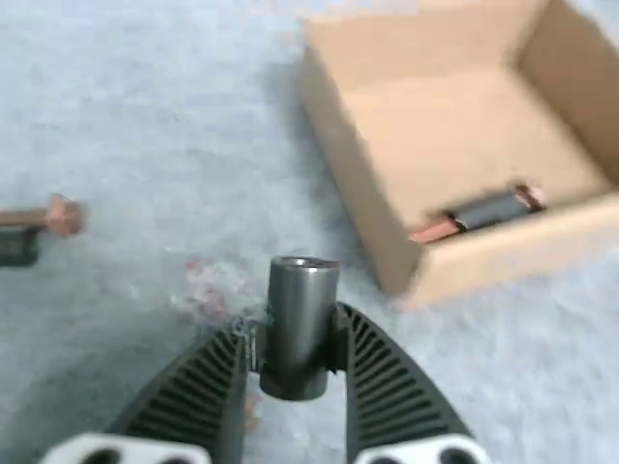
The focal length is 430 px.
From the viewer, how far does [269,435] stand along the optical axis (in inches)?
6.35

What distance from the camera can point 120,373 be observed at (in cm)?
17.0

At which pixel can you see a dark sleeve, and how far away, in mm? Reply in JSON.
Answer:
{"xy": [299, 295], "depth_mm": 119}

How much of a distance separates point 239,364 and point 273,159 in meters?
0.15

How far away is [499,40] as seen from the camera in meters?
0.27

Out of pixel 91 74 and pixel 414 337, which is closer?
pixel 414 337

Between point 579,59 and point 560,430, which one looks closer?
point 560,430

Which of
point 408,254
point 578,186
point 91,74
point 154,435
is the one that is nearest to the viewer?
point 154,435

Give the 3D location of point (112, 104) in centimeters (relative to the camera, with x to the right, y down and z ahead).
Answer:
(-12.1, -7.4, 25.5)

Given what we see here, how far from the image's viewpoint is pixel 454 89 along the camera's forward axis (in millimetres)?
275

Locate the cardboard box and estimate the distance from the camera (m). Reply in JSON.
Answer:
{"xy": [502, 253], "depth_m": 0.165}

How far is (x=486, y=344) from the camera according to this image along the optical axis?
0.18m

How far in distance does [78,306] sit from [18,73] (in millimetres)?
173

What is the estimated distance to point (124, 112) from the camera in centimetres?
25.2

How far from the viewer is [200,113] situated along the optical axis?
255 millimetres

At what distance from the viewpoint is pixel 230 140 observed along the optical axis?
24.4cm

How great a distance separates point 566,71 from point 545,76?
16mm

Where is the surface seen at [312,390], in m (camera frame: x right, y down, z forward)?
(-0.002, 0.044, 0.121)

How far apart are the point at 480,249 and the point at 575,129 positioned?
0.509 ft
